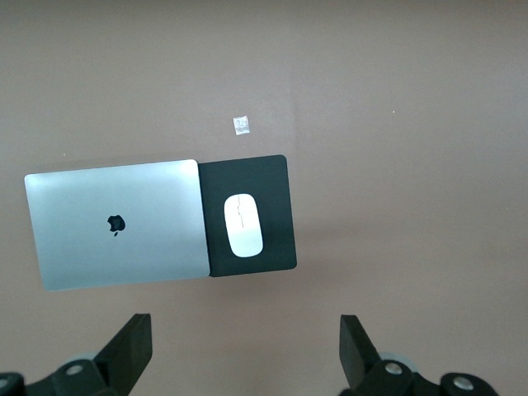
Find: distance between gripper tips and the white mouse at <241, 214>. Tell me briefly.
40.1 centimetres away.
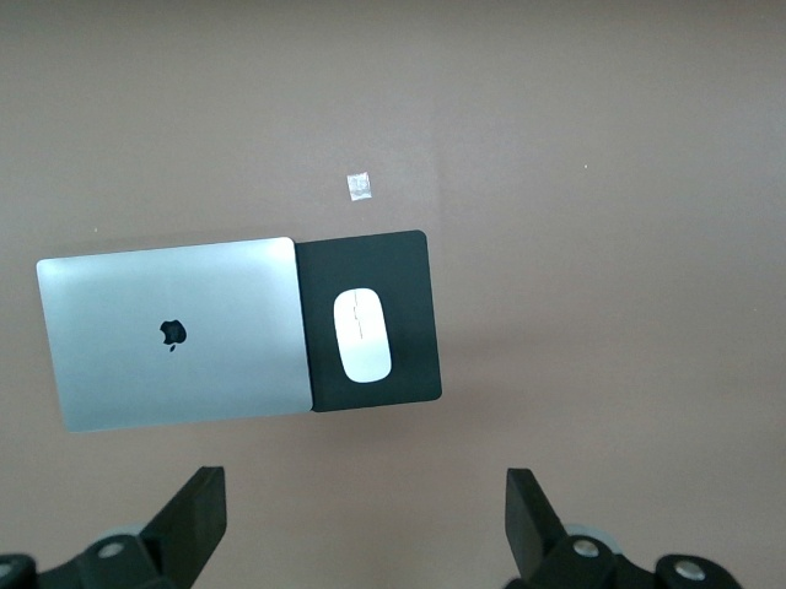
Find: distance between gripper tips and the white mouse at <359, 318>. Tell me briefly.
40.1 centimetres away.
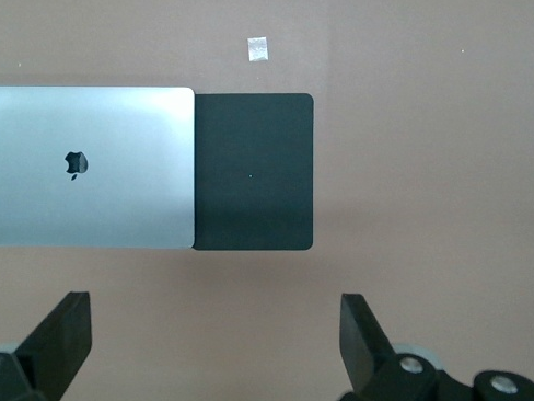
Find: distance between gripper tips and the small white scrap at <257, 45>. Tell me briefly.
42.4 centimetres away.
